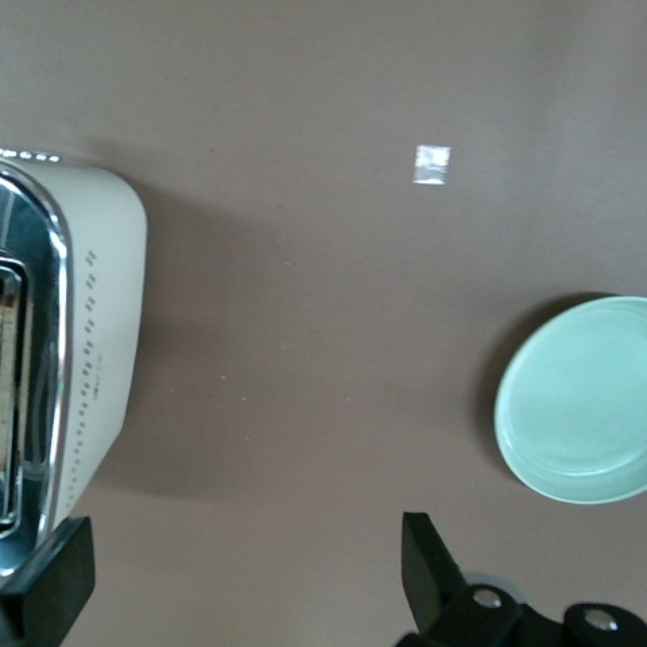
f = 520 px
Is the mint-green plate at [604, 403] at a distance of less than 300 millimeters from the tips of the gripper fingers? (Y/N) N
